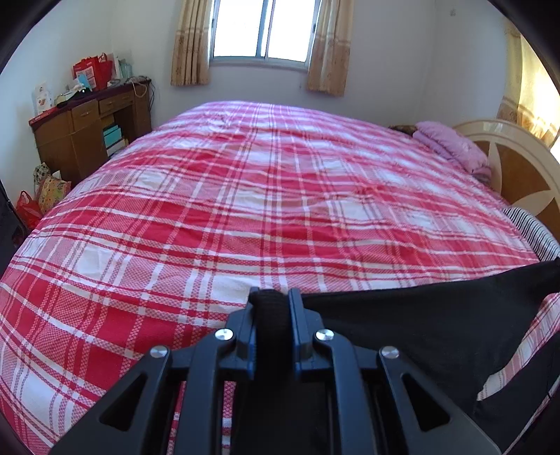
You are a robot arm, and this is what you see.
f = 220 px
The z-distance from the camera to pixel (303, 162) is 42.4 centimeters.
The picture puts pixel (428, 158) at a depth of 77.2 centimeters.
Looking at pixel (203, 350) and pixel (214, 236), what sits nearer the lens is pixel (203, 350).
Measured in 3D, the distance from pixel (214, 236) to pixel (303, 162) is 28.1 centimeters.
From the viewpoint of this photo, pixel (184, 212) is 24.3 centimeters away.
